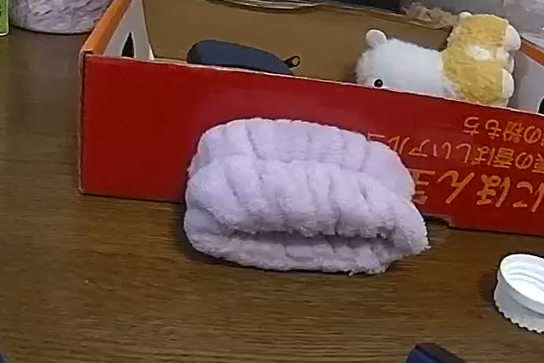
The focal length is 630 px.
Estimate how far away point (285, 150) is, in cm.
25.6
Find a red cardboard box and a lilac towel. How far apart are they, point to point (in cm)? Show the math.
Red cardboard box: pixel (504, 170), depth ≈ 29.3 cm
Lilac towel: pixel (280, 192), depth ≈ 24.1 cm
Offset in the image plane ≈ 12.3 cm
Depth offset = 29.3 − 24.1 = 5.2 cm
Distance = √(offset in the image plane² + depth offset²) = √(12.3² + 5.2²) = 13.4 cm
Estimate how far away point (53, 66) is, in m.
0.48
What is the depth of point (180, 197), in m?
0.30
